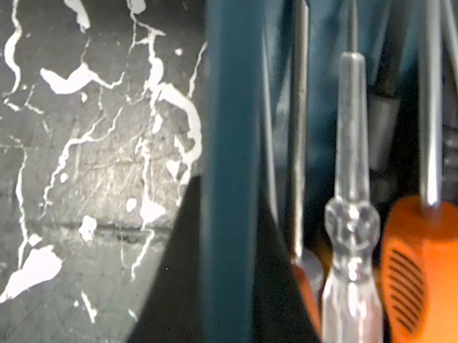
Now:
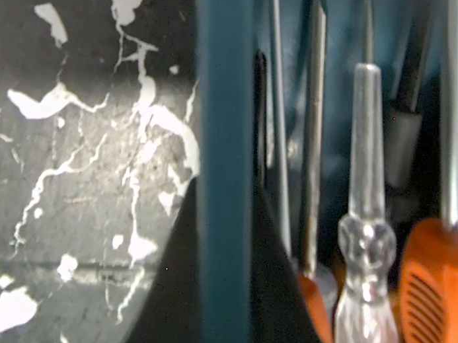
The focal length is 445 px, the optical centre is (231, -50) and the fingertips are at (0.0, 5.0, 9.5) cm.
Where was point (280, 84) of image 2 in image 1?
[266, 74]
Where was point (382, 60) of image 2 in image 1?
[364, 49]
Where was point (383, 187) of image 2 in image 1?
[367, 170]
